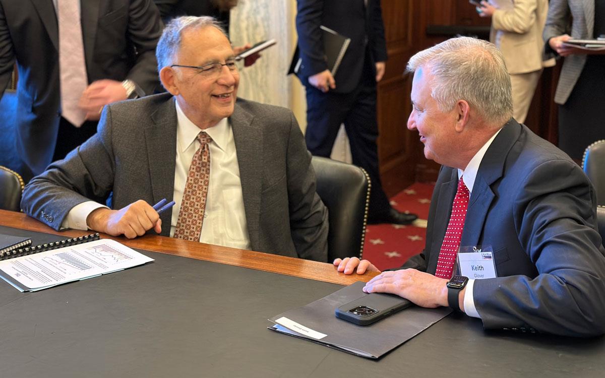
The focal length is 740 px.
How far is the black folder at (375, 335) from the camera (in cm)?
151.0
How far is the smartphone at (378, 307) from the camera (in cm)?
157.5
